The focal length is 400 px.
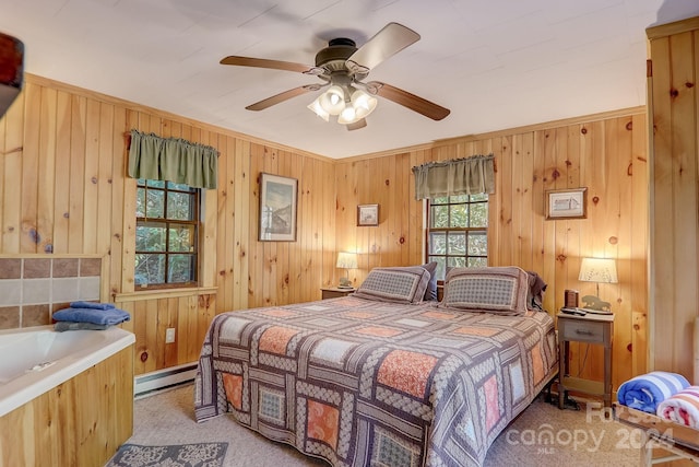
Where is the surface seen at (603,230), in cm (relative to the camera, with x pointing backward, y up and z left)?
(-319, 3, -204)

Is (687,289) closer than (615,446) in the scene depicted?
Yes

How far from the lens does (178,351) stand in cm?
338

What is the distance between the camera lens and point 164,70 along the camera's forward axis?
2.53m

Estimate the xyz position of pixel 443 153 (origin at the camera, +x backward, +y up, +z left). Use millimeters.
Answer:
(-4102, 824, -976)

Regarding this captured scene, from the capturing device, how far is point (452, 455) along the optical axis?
163 cm

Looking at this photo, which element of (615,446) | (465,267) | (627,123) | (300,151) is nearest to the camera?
(615,446)

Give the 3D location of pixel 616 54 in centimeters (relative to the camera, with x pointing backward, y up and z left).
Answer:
(-227, 102, -153)

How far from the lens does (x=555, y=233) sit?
3.41 metres

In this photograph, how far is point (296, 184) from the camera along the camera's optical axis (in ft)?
14.7

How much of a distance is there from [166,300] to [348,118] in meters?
2.18

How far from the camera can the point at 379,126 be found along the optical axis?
364 centimetres

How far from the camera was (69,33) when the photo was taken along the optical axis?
6.88 feet

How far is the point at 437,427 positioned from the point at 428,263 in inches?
105

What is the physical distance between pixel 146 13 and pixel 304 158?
2736mm

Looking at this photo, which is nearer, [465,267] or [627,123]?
[627,123]

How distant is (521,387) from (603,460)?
0.55m

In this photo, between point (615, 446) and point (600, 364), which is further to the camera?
point (600, 364)

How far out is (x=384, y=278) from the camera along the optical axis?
3.72 m

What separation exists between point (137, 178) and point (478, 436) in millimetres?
2951

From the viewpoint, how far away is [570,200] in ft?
10.9

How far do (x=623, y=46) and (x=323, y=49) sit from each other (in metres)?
1.64

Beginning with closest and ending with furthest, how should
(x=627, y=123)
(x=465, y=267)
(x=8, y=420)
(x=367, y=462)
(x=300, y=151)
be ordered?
(x=8, y=420), (x=367, y=462), (x=627, y=123), (x=465, y=267), (x=300, y=151)
